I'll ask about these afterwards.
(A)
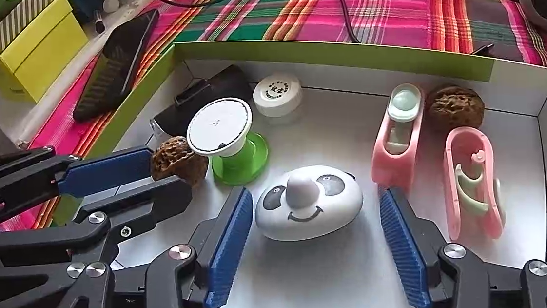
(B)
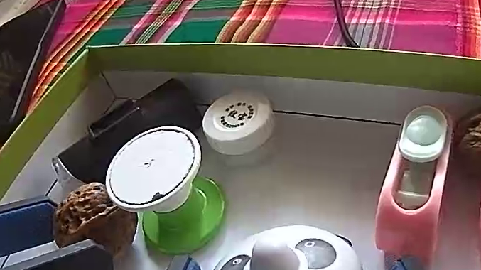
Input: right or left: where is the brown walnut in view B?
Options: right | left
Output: left
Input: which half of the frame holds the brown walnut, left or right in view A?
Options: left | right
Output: left
